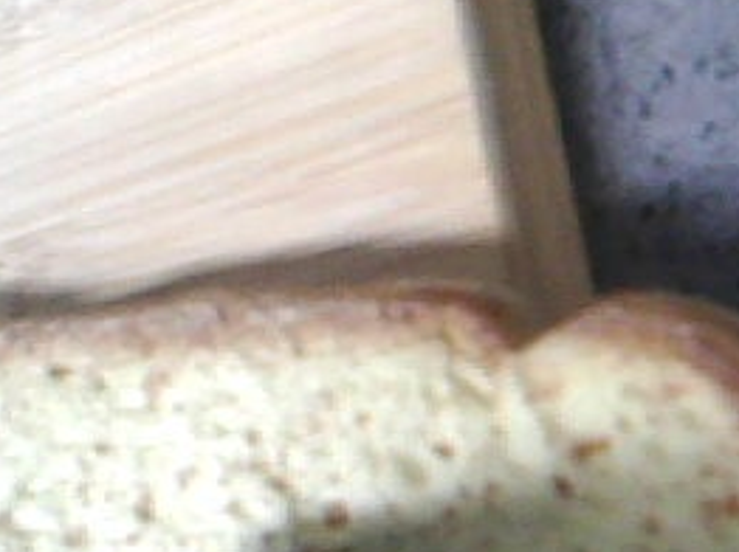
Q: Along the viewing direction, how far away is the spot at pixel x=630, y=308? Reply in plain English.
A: Roughly 4.4 in.
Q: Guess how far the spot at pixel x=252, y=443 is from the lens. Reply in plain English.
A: Approximately 5.2 in.
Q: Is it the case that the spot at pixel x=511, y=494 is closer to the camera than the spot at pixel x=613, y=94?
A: Yes.
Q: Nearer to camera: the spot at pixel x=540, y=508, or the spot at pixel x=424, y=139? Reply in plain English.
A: The spot at pixel x=540, y=508 is nearer.
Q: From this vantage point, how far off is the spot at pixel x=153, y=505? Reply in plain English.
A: Somewhere near 5.6 in.
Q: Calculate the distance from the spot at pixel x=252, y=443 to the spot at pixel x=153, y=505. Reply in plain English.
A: It comes to 0.6 in.
